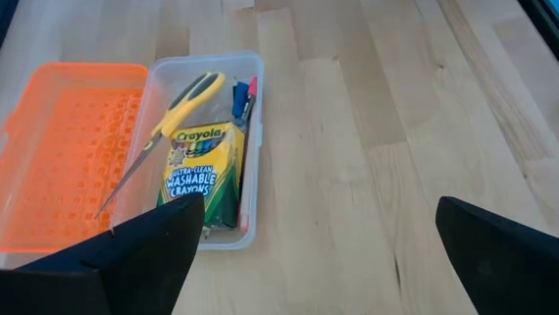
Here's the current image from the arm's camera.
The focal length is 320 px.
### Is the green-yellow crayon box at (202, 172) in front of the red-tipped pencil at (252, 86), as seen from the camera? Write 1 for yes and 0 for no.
1

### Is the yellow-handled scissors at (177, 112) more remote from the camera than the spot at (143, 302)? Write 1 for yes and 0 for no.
1

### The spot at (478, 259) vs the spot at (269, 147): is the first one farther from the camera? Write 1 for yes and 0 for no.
0

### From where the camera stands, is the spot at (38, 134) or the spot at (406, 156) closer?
The spot at (406, 156).

